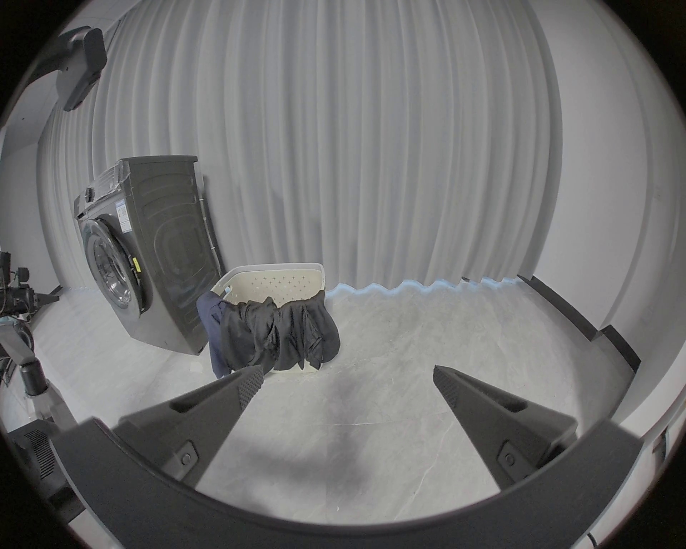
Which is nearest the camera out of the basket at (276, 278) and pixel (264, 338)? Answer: Pixel (264, 338)
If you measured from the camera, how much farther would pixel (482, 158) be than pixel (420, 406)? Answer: 23.1 cm
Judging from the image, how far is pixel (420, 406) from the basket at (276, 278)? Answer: 71.4 cm
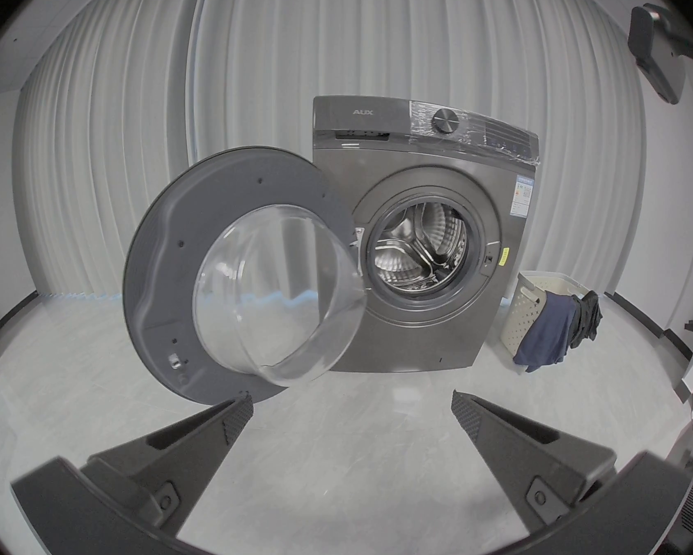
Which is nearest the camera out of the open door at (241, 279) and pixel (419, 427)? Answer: The open door at (241, 279)
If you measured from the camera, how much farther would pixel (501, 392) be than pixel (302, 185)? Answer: 30.7 cm
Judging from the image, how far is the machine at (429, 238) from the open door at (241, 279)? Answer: 73.1 cm
